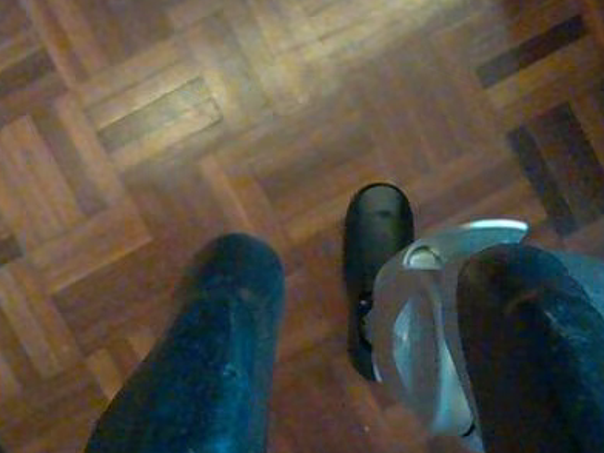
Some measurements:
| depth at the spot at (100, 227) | 66.1 cm |
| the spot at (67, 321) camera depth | 66.7 cm |
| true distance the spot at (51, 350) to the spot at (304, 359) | 26.9 cm |
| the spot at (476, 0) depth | 63.9 cm |
